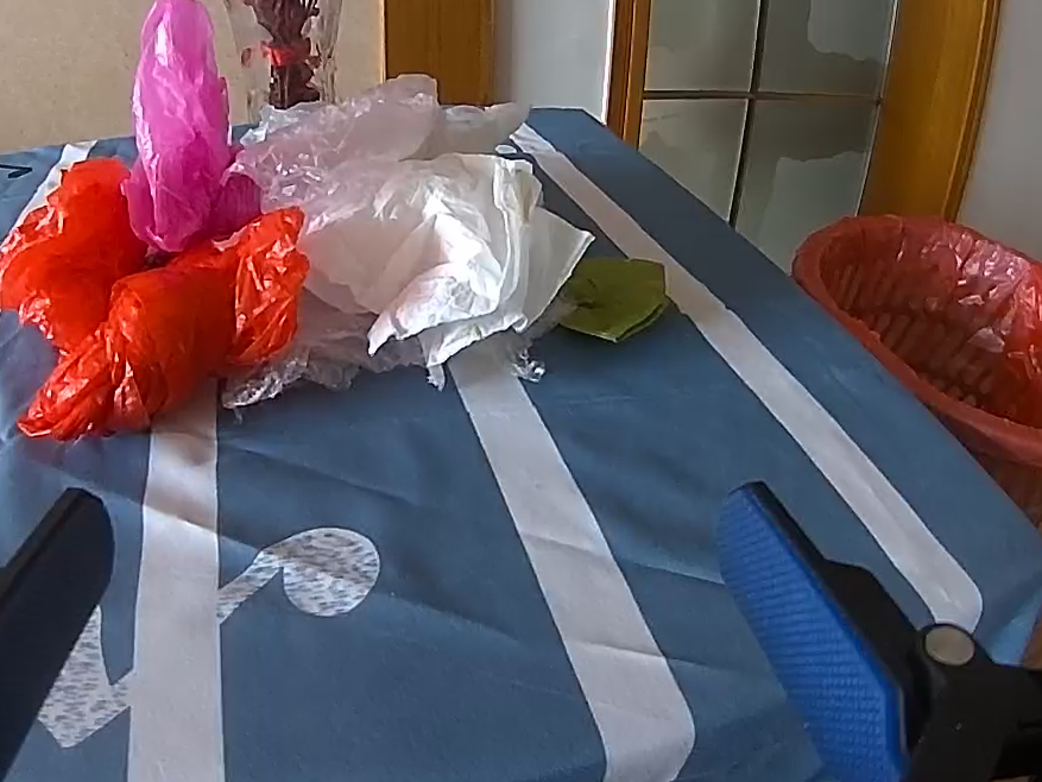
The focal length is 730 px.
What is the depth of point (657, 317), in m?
0.360
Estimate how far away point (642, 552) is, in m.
0.232
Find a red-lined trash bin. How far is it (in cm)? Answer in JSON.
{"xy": [995, 340], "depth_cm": 46.5}
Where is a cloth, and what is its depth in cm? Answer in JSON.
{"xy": [618, 297], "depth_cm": 35.3}
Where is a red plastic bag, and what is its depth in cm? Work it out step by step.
Position in the image: (216, 308)
Endpoints: (135, 273), (197, 384)
Span in the image = √((197 - 135)² + (384 - 273)²) = 127 px
Physical span ≈ 5.1 cm
Distance from the camera = focal length · physical span / span in the image = 730 · 5.1 / 127 = 29.3 cm
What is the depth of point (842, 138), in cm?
160.6
